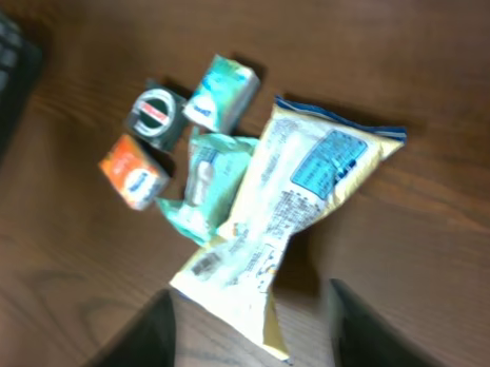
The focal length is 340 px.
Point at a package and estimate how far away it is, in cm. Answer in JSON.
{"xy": [229, 84], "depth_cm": 34.5}
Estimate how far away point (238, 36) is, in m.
0.391
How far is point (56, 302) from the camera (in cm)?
42.3
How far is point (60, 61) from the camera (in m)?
0.497
